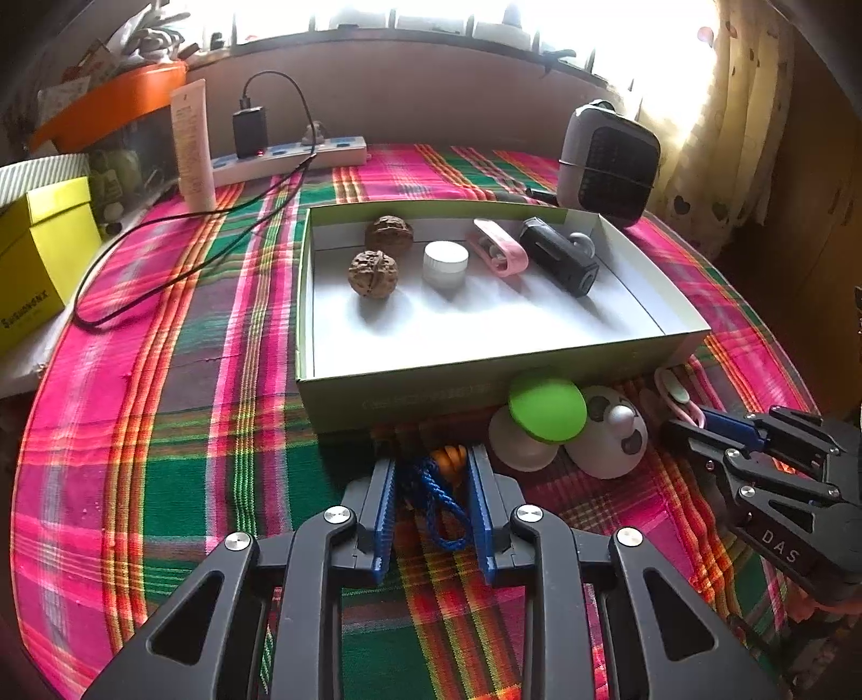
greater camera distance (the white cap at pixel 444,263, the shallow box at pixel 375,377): white cap
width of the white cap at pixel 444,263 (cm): 2.6
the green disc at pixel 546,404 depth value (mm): 120
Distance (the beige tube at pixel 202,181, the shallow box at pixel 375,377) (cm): 30.4
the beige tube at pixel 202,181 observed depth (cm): 23.3
